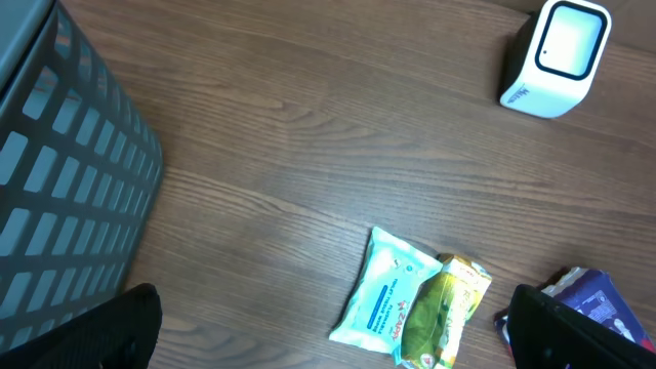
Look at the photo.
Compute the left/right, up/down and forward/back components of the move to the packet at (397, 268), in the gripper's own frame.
right by 7.5cm, down by 17.4cm, forward by 22.4cm

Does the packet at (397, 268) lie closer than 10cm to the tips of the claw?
no

